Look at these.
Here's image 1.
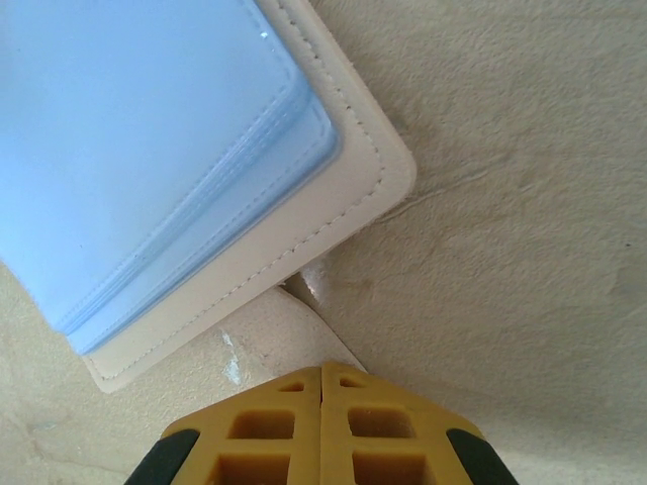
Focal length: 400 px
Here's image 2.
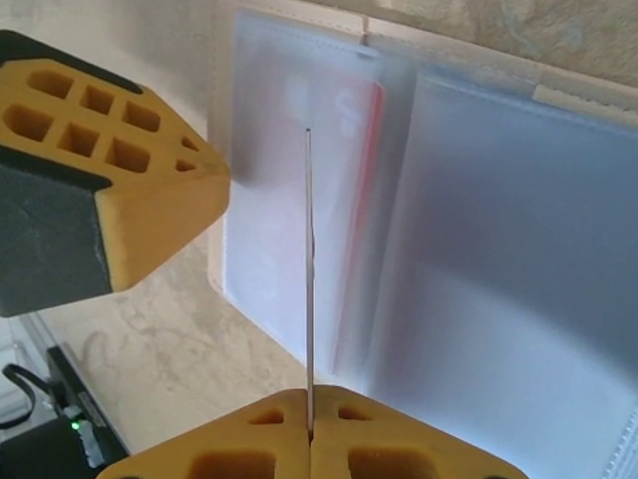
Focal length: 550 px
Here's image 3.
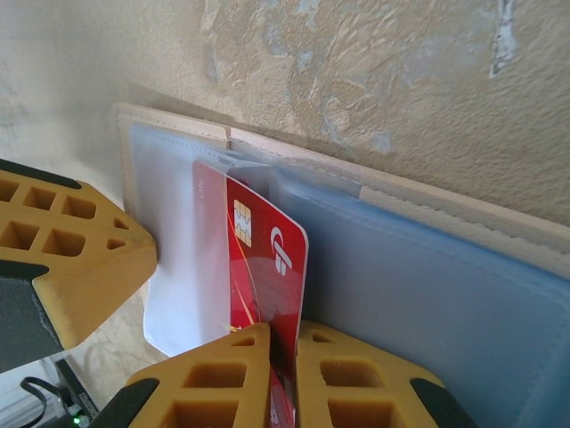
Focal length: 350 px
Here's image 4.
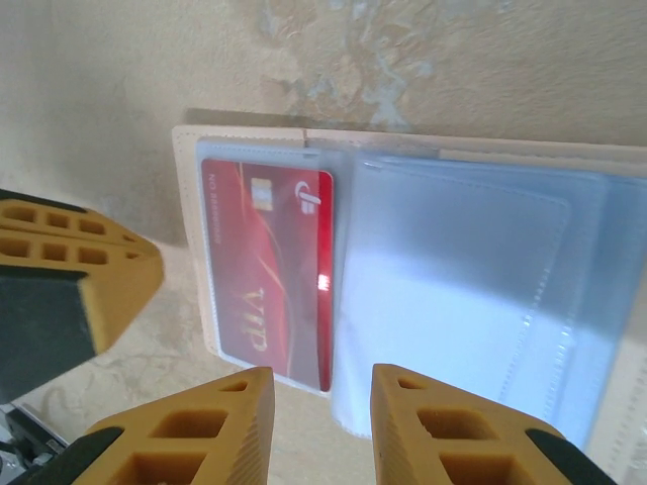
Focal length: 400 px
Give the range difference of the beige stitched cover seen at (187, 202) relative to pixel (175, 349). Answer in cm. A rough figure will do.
-4 cm
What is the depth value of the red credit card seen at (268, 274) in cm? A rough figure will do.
15 cm
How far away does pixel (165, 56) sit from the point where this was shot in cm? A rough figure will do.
15 cm
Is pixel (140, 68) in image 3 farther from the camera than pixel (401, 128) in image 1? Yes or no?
yes
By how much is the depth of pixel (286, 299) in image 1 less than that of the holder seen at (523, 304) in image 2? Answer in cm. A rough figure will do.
2 cm
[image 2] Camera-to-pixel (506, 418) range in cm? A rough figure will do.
12 cm
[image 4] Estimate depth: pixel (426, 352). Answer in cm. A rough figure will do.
13 cm
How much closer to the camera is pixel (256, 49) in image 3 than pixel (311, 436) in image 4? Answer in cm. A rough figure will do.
9 cm
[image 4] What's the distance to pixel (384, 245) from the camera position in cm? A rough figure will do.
12 cm
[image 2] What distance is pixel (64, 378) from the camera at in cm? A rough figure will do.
47 cm
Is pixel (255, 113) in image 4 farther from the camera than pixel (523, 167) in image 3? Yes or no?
yes
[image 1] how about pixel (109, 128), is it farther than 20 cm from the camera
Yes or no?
no
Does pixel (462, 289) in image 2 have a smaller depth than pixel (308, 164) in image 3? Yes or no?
no
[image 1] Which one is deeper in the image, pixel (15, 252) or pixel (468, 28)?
pixel (15, 252)
